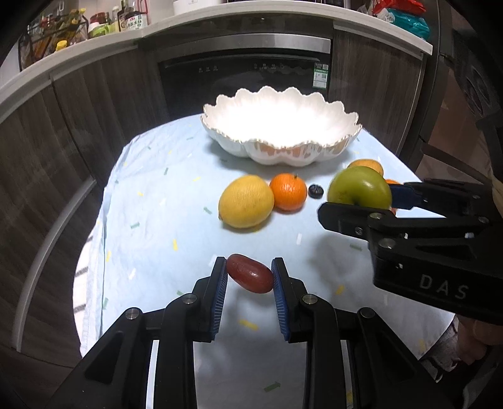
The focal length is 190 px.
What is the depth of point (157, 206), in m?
0.25
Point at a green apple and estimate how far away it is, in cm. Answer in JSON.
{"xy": [357, 185], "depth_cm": 10.8}
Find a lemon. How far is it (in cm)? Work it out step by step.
Pixel: (247, 202)
Opposite edges: (222, 220), (268, 185)
Apparent size = √((268 - 222)² + (220 - 185)²) = 58 px
Physical size ≈ 6.1 cm
Depth = focal length × physical size / apparent size = 190 × 6.1 / 58 = 20.0 cm
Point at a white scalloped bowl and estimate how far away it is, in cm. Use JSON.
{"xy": [271, 126], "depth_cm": 37.9}
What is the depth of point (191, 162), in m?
0.31
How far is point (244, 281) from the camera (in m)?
0.11
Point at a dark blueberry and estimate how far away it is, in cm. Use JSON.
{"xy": [315, 191], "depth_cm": 24.5}
